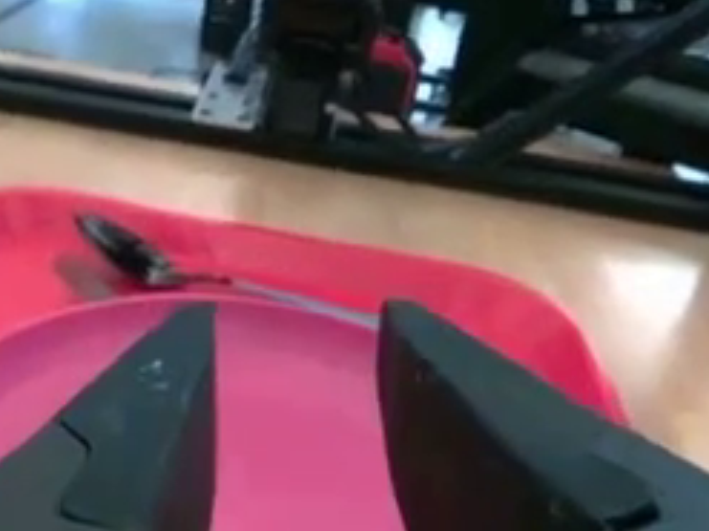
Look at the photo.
What's the depth to pixel (53, 170)?
Answer: 0.612m.
How far is pixel (641, 219) away from pixel (466, 167)?
Answer: 0.142m.
Looking at this photo, is pixel (641, 219) farther from the camera than pixel (587, 291)?
Answer: Yep.
Would you say pixel (87, 213) lies more than 1m from where the camera is?
Answer: Nope.
in the picture how much farther away pixel (650, 1) is than pixel (403, 233)
Answer: 0.481m.
What's the distance from my viewpoint to pixel (466, 167)?
Answer: 0.752m.
